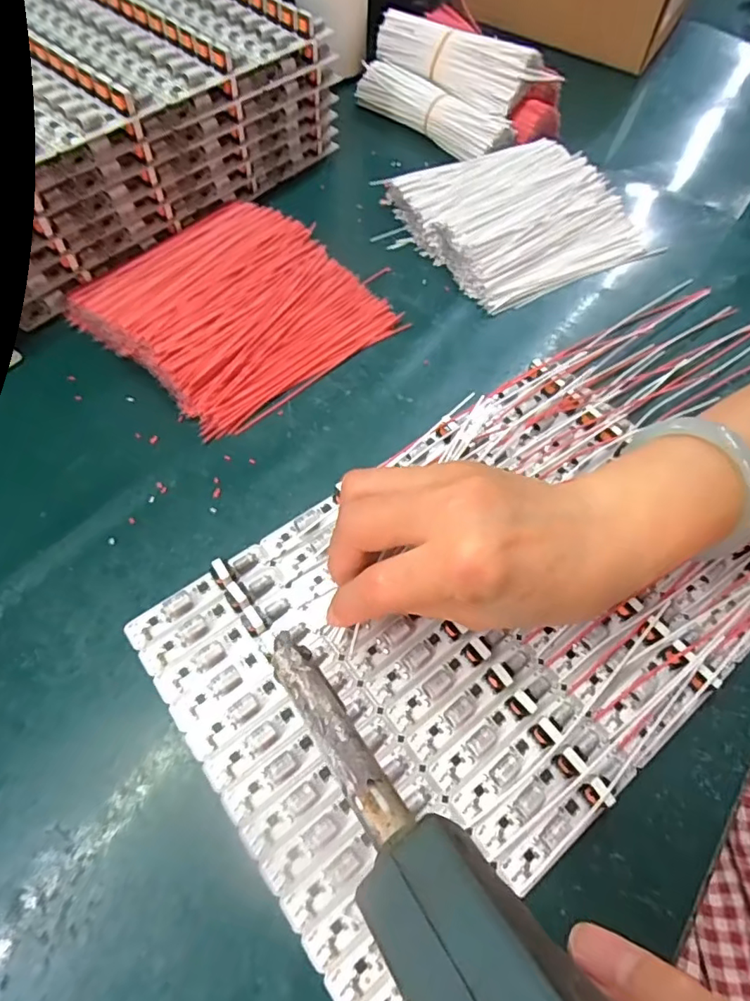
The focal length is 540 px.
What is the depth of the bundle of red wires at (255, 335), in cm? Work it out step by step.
Edges: (68, 301), (401, 326)
True size ≈ 21.5 cm
Size in the image = √((401 - 68)² + (326 - 301)²) = 334 px
Depth = focal length × true size / size in the image = 540 × 21.5 / 334 = 34.8 cm
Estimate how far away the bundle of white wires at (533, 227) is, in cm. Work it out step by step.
Edges: (421, 255), (606, 178)
True size ≈ 14.9 cm
Size in the image = √((606 - 421)² + (255 - 178)²) = 200 px
Depth = focal length × true size / size in the image = 540 × 14.9 / 200 = 40.2 cm
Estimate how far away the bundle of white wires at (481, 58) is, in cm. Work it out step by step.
Edges: (378, 29), (563, 81)
True size ≈ 16.1 cm
Size in the image = √((563 - 378)² + (81 - 29)²) = 192 px
Depth = focal length × true size / size in the image = 540 × 16.1 / 192 = 45.3 cm
